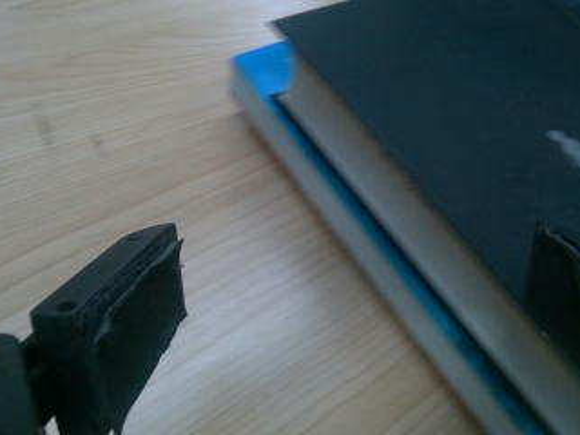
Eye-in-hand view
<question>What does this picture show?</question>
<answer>Two stacked books, a dark-covered one on top of a blue one, lie on a light wooden surface, with black gripper fingers at the edges of the view.</answer>
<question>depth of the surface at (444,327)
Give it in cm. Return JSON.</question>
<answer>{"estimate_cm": 13.8}</answer>
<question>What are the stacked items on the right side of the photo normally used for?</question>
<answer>They are books, which are normally used for reading.</answer>
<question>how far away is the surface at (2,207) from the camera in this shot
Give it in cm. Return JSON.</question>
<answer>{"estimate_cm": 18.0}</answer>
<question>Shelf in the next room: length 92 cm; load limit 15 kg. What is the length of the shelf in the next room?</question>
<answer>The shelf is 92 cm long.</answer>
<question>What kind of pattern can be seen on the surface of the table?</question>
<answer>The table has a light wood-grain pattern.</answer>
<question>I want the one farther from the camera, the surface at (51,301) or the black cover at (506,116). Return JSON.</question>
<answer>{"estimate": "black cover at (506,116)"}</answer>
